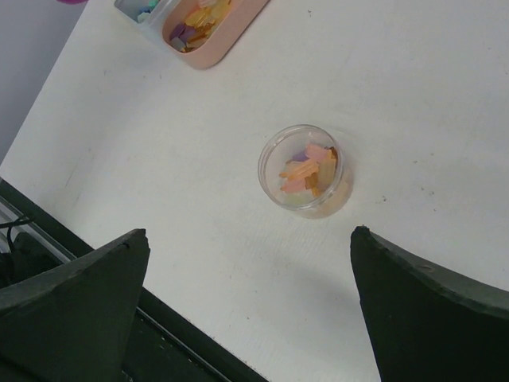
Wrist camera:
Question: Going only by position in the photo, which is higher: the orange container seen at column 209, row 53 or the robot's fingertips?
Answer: The orange container seen at column 209, row 53

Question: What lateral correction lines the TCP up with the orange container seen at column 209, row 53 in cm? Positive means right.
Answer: -5.4

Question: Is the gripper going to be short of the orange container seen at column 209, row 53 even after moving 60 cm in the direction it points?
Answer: No

